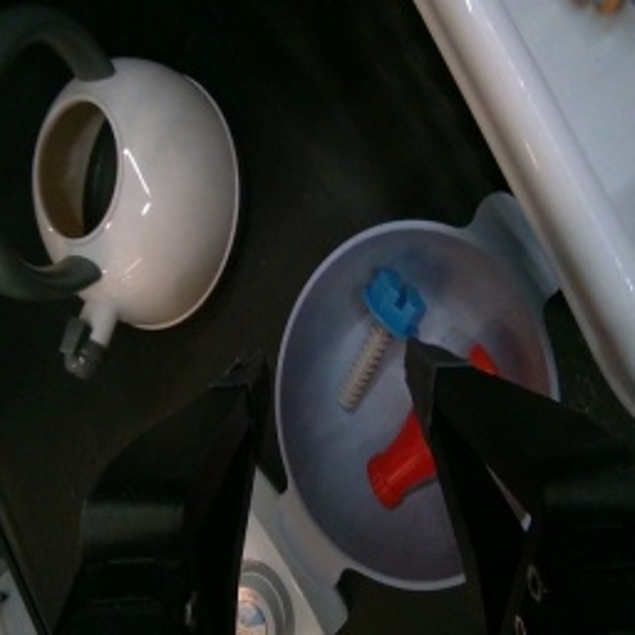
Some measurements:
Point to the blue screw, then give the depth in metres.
x=390, y=306, 0.188 metres
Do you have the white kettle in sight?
yes
